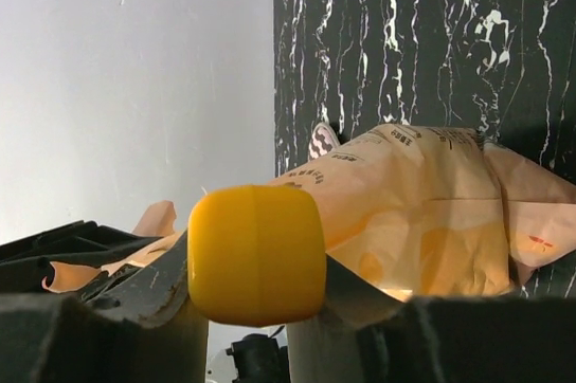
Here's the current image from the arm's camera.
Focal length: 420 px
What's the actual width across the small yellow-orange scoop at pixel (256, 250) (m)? 0.026 m
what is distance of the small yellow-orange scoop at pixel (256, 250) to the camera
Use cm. 7.5 cm
